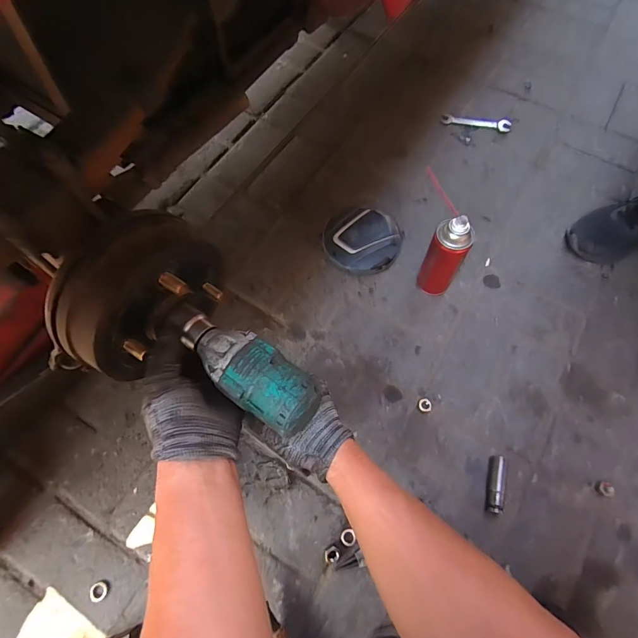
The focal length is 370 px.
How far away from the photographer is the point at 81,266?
0.300 m

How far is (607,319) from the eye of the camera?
664mm

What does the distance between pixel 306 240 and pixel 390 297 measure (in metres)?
0.206

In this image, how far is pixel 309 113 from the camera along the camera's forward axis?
85.5 centimetres

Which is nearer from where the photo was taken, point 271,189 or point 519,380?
point 519,380

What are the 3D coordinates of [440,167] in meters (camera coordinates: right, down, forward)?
(0.262, -0.327, 0.798)

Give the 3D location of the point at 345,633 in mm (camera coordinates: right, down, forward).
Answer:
(35, 412, 486)

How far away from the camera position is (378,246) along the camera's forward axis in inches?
27.16

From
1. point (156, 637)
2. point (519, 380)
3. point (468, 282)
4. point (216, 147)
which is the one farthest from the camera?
point (216, 147)

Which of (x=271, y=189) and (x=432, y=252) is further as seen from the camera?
(x=271, y=189)

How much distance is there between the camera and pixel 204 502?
0.895 ft

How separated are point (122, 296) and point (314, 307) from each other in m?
0.390

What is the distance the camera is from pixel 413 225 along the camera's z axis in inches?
29.12

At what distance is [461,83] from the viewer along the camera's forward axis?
910mm

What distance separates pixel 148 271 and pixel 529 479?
59.3 cm

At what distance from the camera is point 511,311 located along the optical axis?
670 mm

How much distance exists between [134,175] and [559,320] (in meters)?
0.713

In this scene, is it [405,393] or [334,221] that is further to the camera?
[334,221]

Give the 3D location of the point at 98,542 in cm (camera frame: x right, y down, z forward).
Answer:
(-31.0, 31.4, 52.0)

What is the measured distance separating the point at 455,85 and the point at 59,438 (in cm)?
110.3

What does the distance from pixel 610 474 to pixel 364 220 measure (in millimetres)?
574

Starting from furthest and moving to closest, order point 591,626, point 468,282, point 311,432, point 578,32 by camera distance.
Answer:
1. point 578,32
2. point 468,282
3. point 591,626
4. point 311,432

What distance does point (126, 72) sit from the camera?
1.172 ft
